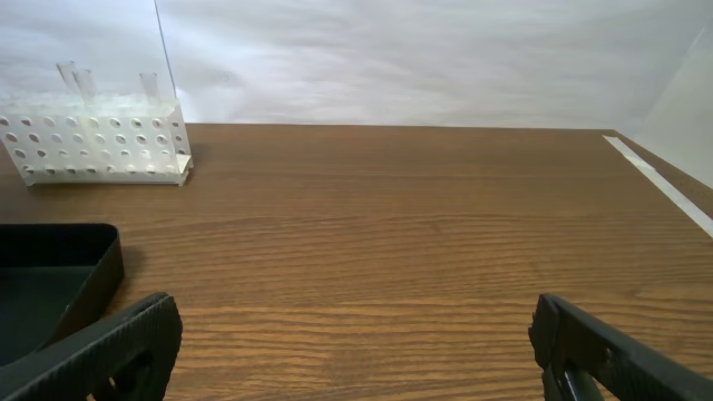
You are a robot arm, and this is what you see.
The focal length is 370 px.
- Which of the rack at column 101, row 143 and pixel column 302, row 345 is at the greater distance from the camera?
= rack at column 101, row 143
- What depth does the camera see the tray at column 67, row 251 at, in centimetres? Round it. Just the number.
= 31
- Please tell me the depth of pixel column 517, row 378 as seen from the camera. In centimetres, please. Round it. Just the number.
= 26
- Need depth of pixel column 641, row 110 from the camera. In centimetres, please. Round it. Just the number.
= 67
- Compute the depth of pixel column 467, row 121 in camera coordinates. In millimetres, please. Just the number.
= 646
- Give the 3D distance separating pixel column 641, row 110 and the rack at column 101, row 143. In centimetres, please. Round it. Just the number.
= 86
